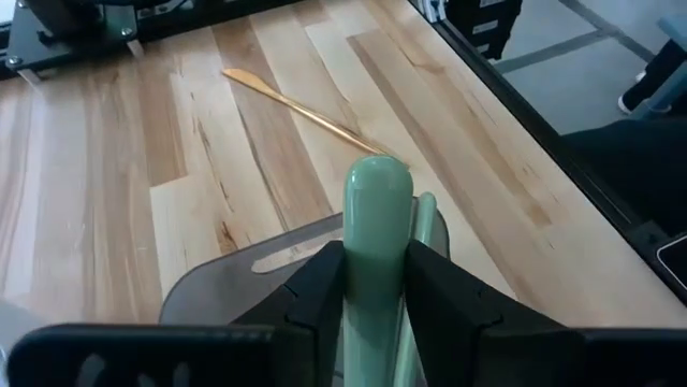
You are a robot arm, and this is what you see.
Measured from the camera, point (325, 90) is 33.5 centimetres away.
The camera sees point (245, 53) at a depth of 37.1 centimetres.
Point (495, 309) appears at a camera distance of 6.4 centimetres.
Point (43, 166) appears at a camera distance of 30.1 centimetres.
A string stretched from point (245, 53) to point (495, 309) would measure 37.8 centimetres.
